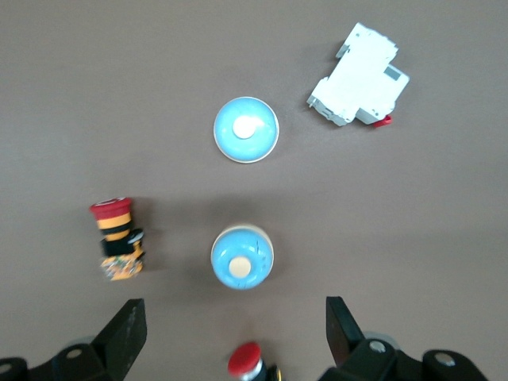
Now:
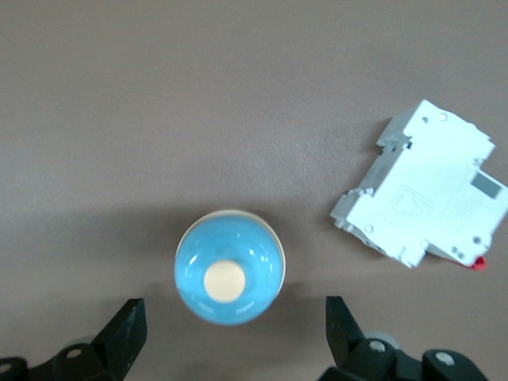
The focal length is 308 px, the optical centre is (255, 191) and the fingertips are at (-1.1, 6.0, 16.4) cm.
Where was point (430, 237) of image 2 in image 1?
[359, 104]
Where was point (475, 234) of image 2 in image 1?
[385, 102]
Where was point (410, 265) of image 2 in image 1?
[348, 121]
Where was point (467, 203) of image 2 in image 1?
[381, 83]
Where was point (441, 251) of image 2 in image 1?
[365, 112]
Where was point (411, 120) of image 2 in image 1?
[349, 35]
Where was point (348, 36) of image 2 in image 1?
out of view
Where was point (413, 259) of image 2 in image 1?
[350, 117]
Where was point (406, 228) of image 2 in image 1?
[345, 99]
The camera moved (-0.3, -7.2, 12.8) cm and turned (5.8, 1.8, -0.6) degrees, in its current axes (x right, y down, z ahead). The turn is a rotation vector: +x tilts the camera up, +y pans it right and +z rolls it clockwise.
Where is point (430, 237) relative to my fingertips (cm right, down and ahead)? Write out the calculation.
In image 1: (359, 104)
Lens distortion: small
With the camera's turn undone = (359, 104) rotated by (-5.8, -1.8, 0.6) degrees = (347, 139)
Shift in y = 139 - 237 = -98 px
Pixels from centre = 139 - 191 = -52 px
Depth = (focal length * move down - pixels from centre * move ahead) / shift = (308 * (-7.2) - (-52) * 12.8) / (-98) = (-2217.6 - (-665.6)) / (-98) = -1552 / (-98) = 15.8 cm
Right of the camera = (x - centre x) * depth / focal length = (430 - 255) * 15.8 / 308 = 9.0 cm
Down from the camera = (y - centre y) * depth / focal length = (237 - 191) * 15.8 / 308 = 2.4 cm
From the fingertips = (right, down, depth) - fingertips = (9.0, 2.4, 15.8) - (-1.1, 6.0, 16.4) = (10.1, -3.6, -0.6) cm
Between the fingers? no
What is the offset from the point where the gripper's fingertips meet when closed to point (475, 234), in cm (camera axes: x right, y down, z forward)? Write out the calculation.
In image 1: (385, 102)
Lens distortion: small
With the camera's turn undone = (385, 102) rotated by (-5.8, -1.8, 0.6) degrees = (372, 137)
Shift in x = 372 - 475 = -103 px
Pixels from centre = 372 - 255 = 117 px
Depth = (focal length * move right - pixels from centre * move ahead) / shift = (308 * (-0.3) - 117 * 12.8) / (-103) = (-92.4 - 1497.6) / (-103) = -1590 / (-103) = 15.4 cm
Right of the camera = (x - centre x) * depth / focal length = (475 - 255) * 15.4 / 308 = 11.0 cm
Down from the camera = (y - centre y) * depth / focal length = (234 - 191) * 15.4 / 308 = 2.2 cm
From the fingertips = (right, down, depth) - fingertips = (11.0, 2.2, 15.4) - (-1.1, 6.0, 16.4) = (12.1, -3.8, -1.0) cm
Between the fingers? no
